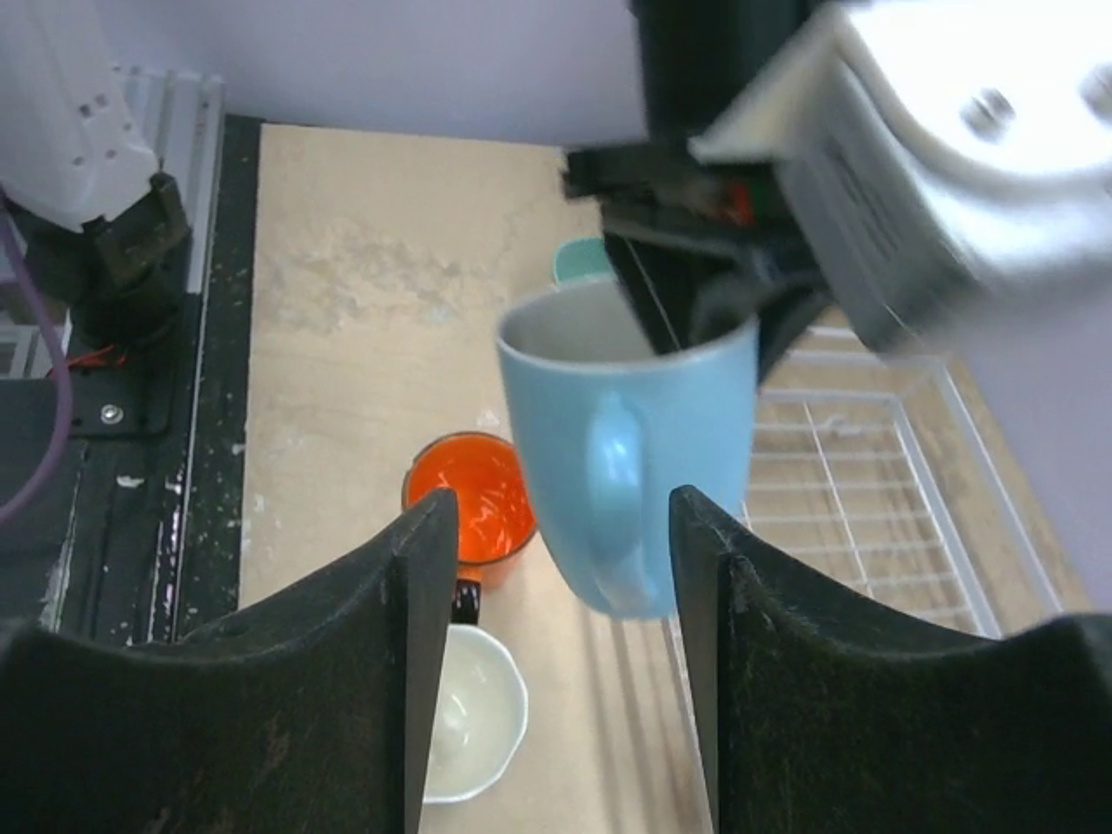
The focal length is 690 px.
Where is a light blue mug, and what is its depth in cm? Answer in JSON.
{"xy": [619, 424], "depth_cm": 18.2}
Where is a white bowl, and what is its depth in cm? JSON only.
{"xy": [480, 721], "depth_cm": 40.4}
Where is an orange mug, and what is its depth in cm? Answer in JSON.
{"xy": [476, 464], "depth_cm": 46.2}
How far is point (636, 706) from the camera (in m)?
0.47
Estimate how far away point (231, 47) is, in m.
0.63
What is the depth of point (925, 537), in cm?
59.6
